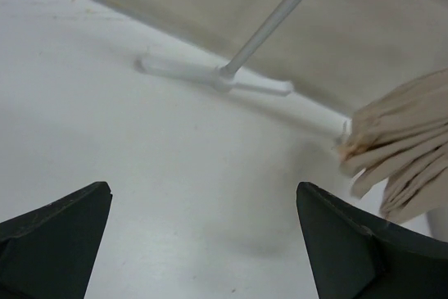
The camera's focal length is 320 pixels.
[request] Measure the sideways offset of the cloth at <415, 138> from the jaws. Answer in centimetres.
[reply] Roughly 29.5 cm right.
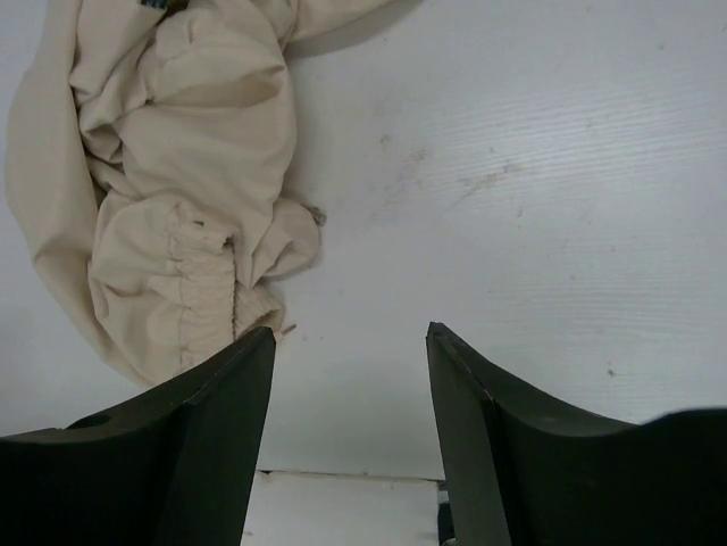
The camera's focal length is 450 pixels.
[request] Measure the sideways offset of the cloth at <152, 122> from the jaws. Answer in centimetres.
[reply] Roughly 14.4 cm left.
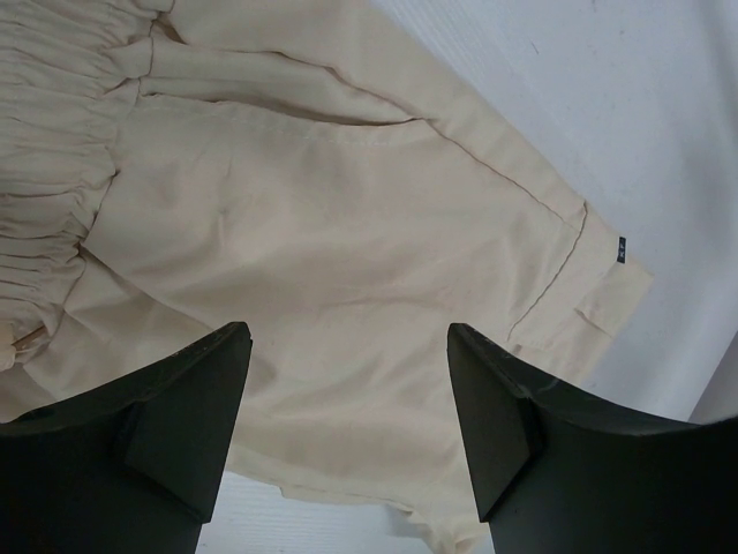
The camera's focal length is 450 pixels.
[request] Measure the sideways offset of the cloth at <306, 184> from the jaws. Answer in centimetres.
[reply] Roughly 2.3 cm left.
